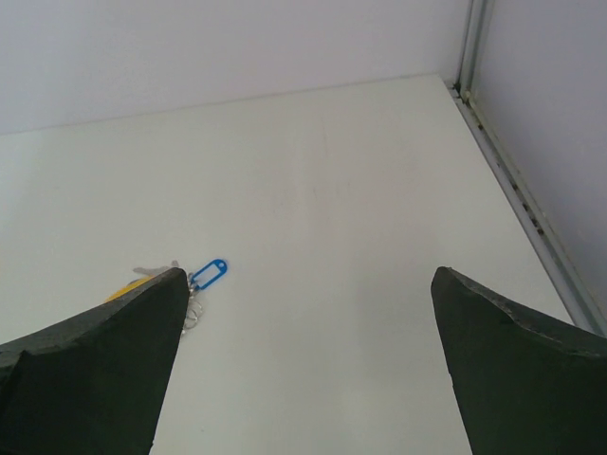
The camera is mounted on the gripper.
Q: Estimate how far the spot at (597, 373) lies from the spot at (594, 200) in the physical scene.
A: 46.8 cm
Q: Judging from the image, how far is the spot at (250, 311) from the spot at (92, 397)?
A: 37.7 cm
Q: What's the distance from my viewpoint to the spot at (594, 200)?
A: 43.9 cm
